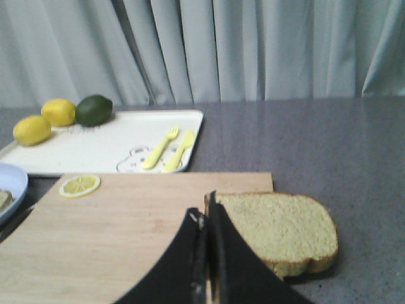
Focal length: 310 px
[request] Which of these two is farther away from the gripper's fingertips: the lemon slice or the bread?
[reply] The lemon slice.
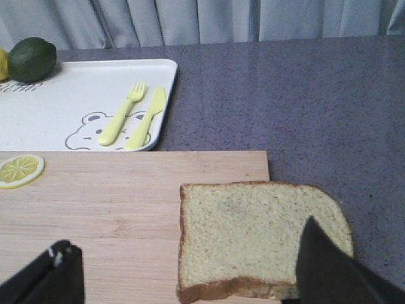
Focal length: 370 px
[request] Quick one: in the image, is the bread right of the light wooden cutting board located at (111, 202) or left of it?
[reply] Right.
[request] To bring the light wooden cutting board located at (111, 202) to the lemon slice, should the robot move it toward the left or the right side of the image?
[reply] Left.
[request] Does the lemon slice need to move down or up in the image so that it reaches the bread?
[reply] Down.
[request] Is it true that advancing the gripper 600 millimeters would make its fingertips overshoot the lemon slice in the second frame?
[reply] Yes.
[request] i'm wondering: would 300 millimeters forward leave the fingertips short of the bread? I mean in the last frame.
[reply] No.
